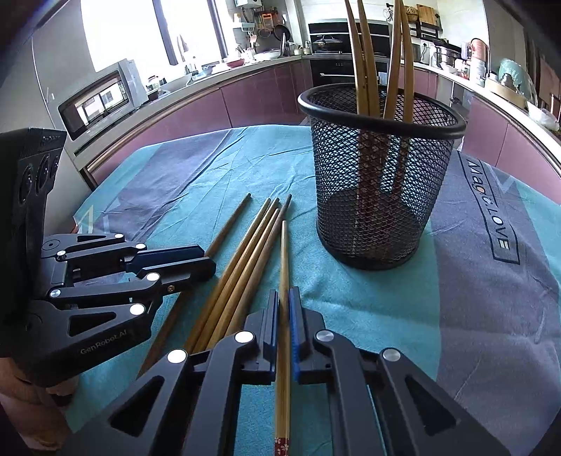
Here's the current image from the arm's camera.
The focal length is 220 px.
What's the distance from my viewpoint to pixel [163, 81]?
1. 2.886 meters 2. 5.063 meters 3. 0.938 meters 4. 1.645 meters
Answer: 3
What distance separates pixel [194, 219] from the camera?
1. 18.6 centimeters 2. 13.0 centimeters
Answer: 1
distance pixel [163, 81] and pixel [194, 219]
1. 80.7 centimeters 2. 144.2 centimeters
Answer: 2
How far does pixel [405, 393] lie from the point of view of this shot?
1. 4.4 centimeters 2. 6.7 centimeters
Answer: 1
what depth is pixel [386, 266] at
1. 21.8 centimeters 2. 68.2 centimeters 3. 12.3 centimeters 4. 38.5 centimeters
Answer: 3
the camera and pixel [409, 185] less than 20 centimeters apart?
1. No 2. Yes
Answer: 2
